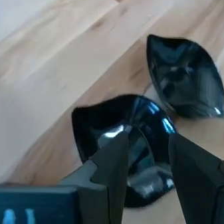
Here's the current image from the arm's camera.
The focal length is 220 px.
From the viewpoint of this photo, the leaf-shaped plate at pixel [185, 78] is 22.1 cm away.
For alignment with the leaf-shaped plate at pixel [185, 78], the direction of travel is right.
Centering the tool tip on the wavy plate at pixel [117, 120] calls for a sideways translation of 2.3 cm left.
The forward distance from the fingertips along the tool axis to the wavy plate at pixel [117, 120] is 7.5 cm.
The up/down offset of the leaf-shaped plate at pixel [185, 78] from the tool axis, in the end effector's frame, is 0.7 cm up.
